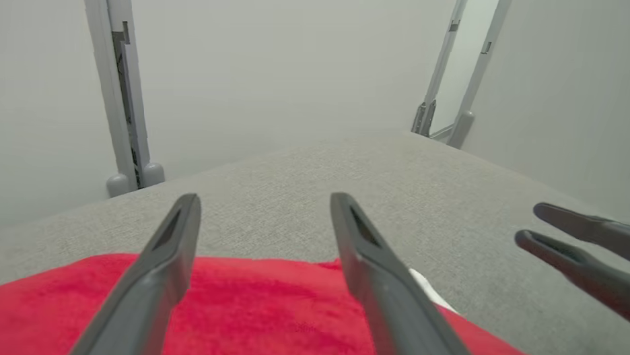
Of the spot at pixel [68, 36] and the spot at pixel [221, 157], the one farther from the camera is the spot at pixel [221, 157].
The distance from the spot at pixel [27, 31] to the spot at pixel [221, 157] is 13 inches.
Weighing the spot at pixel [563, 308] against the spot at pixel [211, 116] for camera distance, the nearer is the spot at pixel [563, 308].
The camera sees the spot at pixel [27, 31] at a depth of 13 inches.
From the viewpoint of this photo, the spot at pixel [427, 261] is 14 inches away.
